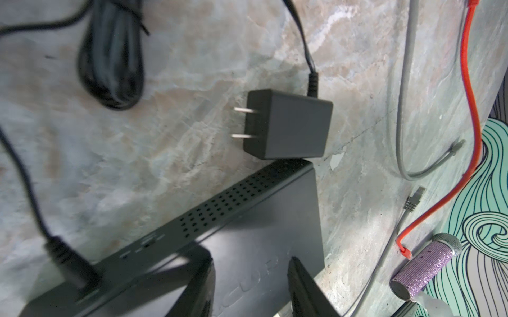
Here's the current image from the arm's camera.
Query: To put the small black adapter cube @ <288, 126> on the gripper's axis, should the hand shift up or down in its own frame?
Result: Up.
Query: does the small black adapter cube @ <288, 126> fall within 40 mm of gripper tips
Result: No.
